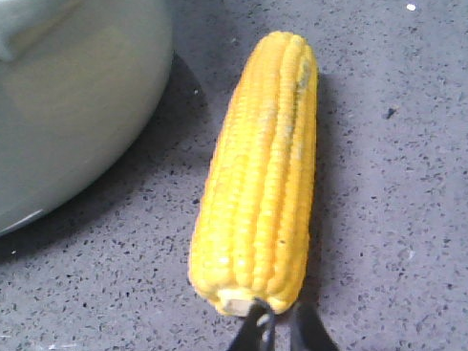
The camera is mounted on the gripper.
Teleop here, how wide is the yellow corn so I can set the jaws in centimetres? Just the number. 4.7
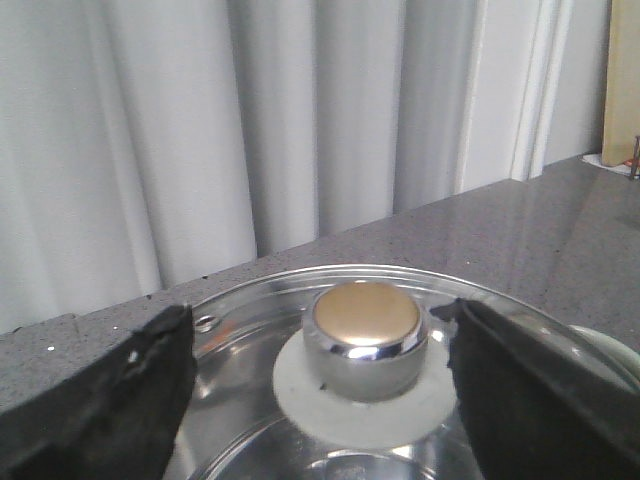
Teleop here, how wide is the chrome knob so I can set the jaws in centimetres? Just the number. 4.1
